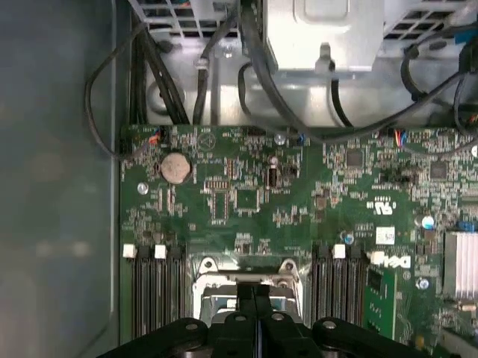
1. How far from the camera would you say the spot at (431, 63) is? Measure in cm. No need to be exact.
22 cm.
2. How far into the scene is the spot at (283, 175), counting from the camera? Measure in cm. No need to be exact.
20 cm.
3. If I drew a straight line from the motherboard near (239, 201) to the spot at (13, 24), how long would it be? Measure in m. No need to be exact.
0.15 m.
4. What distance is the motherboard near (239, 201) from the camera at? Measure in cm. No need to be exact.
21 cm.
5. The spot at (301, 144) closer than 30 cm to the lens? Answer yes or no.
Yes.
